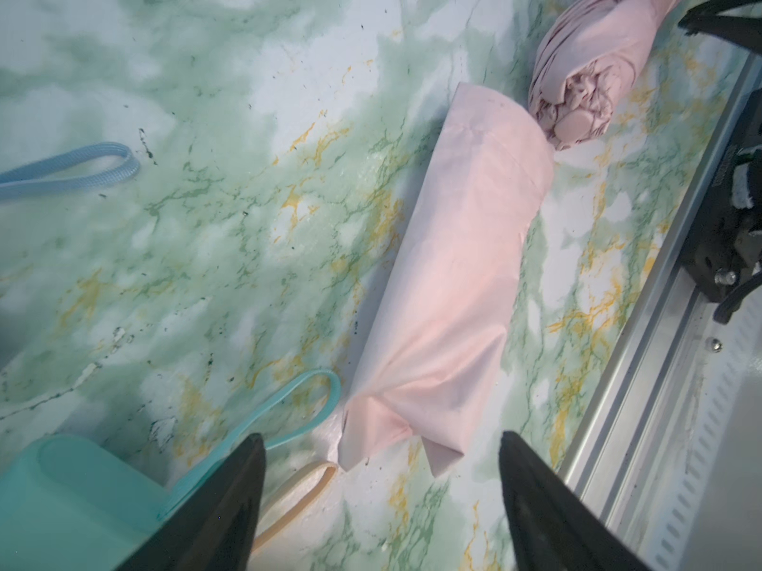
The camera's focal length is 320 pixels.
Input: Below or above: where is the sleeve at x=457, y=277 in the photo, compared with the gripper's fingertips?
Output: above
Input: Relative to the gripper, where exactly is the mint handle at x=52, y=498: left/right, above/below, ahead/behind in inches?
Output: left 3.7in, down 0.4in, back 0.3in
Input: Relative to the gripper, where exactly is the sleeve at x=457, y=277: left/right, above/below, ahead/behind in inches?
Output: right 1.4in, up 0.8in, forward 2.5in
